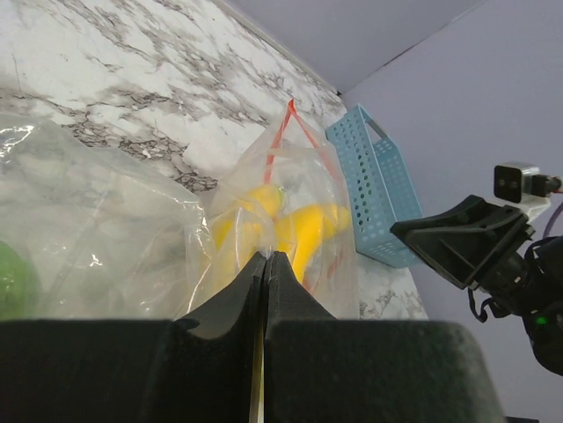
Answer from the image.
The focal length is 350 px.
Is the point at (528, 20) nearer the camera than the point at (122, 186) is? Return a boolean.
False

distance from camera to the point at (69, 313)?
19.7 centimeters

Depth estimate for the point at (61, 85), please.
25.9 centimeters

what is distance between the point at (122, 186) and the point at (470, 190)
73.6 centimeters

For this image, determine the depth of the point at (470, 190).
76.3 centimeters

What's the range from the camera to the point at (120, 174)?
25.9 centimeters

Tell me the distance between the camera and the point at (442, 66).
80.8 centimeters

The point at (69, 313) is how far from the point at (528, 20)?
93.9 centimeters

